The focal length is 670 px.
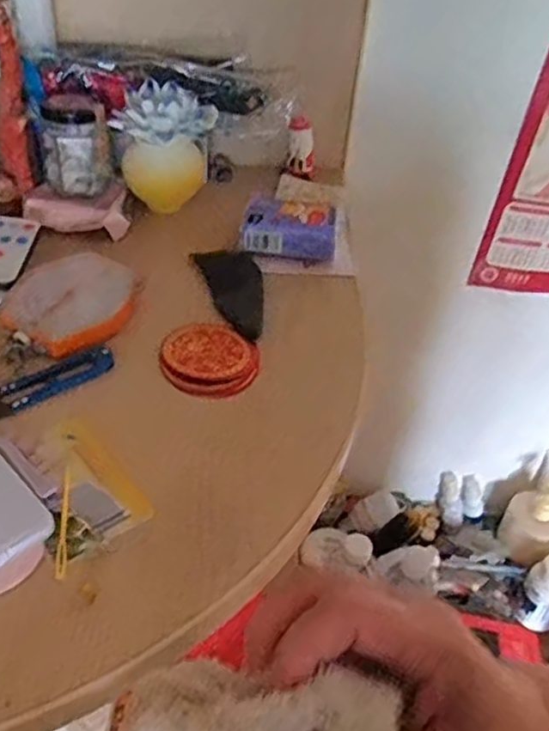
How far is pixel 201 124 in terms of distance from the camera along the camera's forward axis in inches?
21.11

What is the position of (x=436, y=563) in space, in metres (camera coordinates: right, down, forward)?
(0.220, 0.268, 0.899)

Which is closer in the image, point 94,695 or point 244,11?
point 94,695

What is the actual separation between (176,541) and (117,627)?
0.050 m

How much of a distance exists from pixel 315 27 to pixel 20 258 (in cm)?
41.9

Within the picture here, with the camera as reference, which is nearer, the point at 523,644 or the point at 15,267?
the point at 15,267

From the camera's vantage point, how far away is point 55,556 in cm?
31.3

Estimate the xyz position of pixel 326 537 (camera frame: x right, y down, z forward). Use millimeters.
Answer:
(72, 238, 919)

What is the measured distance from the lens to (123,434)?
1.241ft

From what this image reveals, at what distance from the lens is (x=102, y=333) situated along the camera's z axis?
1.426ft

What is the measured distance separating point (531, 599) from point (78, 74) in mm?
797

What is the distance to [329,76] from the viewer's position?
0.726 meters

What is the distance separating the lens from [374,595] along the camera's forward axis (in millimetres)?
236

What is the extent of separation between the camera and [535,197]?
0.678 metres

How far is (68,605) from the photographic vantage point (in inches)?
11.72

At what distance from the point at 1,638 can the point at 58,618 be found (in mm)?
24

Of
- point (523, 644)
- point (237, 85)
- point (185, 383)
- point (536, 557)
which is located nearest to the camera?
point (185, 383)

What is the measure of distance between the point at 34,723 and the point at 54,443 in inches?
5.80

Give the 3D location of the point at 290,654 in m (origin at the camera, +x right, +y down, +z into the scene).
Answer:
(0.005, 0.098, 0.223)

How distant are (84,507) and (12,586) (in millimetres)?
51

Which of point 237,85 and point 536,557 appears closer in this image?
point 237,85

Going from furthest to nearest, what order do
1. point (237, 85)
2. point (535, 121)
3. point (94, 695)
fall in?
point (535, 121), point (237, 85), point (94, 695)

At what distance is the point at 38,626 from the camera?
29.0cm
